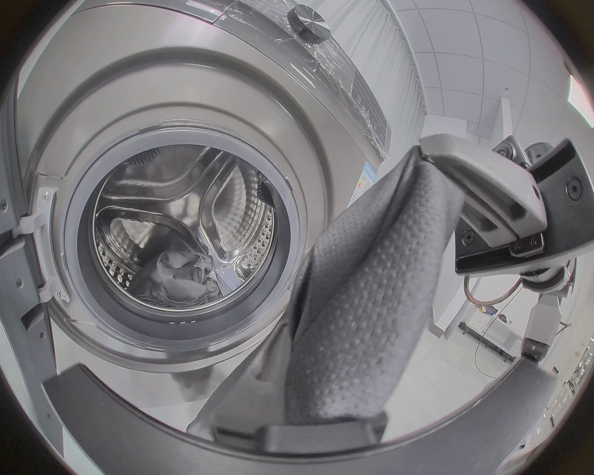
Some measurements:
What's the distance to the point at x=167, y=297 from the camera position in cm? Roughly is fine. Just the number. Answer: 26
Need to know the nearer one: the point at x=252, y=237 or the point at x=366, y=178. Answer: point at x=366, y=178
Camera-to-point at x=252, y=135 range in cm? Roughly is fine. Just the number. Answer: 16
